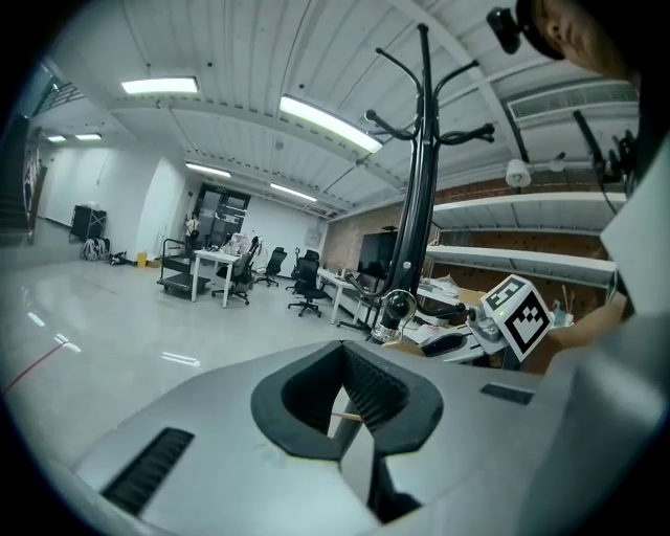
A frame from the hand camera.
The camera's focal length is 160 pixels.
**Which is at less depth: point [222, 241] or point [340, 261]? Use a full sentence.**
Between point [222, 241] and point [340, 261], the lens is nearest to point [222, 241].

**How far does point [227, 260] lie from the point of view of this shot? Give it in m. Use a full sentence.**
The camera sees point [227, 260] at a depth of 2.00m.

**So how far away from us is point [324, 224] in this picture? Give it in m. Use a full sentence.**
The z-distance from the camera to point [324, 224] is 5.63m.

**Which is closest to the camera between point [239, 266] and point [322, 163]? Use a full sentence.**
Looking at point [239, 266] and point [322, 163], the camera sits closer to point [239, 266].

